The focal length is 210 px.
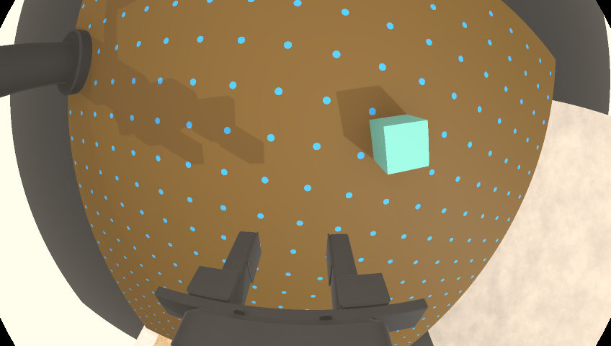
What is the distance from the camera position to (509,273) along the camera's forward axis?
31.7 centimetres

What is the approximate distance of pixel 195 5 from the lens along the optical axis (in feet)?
0.418

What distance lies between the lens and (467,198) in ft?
0.636

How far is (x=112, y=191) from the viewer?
0.645 ft

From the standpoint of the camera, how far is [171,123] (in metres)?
0.168

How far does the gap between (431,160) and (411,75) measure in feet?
0.270

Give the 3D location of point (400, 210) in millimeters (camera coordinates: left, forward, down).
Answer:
(-98, 198, 39)

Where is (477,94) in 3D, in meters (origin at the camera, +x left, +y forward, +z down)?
(-0.173, 0.152, -0.080)

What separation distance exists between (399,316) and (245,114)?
17.2 cm

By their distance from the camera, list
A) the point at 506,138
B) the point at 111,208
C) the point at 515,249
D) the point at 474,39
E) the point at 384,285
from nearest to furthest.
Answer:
the point at 384,285 < the point at 474,39 < the point at 506,138 < the point at 111,208 < the point at 515,249

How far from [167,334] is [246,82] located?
63.1cm

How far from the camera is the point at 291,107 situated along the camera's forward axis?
0.538ft

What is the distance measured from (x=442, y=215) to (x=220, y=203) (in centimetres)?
24.2

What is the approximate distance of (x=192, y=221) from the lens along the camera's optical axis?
0.207 m

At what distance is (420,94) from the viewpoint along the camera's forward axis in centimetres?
15.6

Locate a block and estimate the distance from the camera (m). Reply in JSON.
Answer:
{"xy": [400, 143], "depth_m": 0.137}

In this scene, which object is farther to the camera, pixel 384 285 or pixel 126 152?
pixel 126 152

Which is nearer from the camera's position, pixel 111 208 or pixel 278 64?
pixel 278 64
